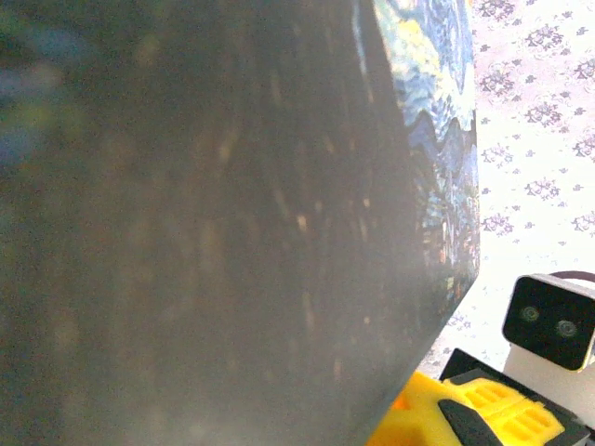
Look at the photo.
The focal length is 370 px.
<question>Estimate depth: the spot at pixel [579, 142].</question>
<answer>~55.6 centimetres</answer>
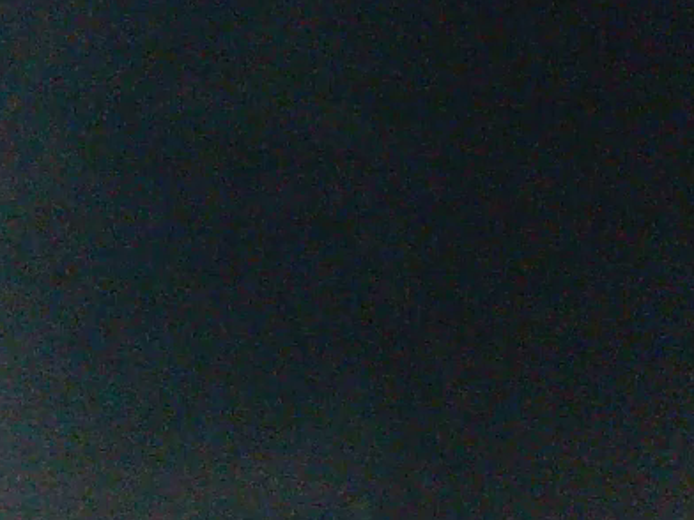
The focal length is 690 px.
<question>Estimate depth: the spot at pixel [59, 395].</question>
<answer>~3.6 centimetres</answer>
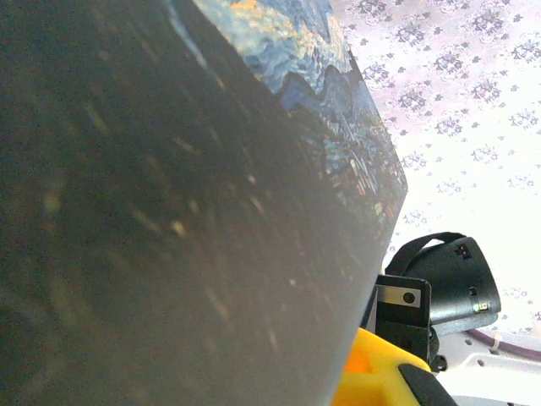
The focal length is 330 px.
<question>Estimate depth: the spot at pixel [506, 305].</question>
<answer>~69.3 centimetres</answer>
